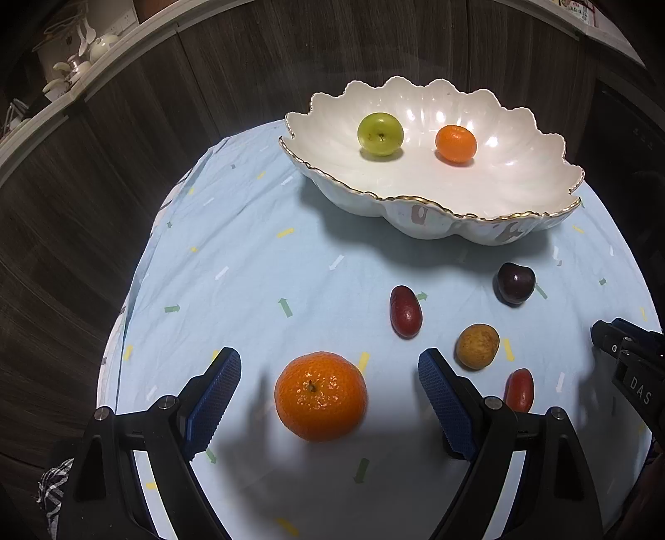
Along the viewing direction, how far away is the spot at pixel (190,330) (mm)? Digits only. 172
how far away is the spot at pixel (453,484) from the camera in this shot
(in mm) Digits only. 95
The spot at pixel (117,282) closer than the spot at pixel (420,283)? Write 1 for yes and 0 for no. 0
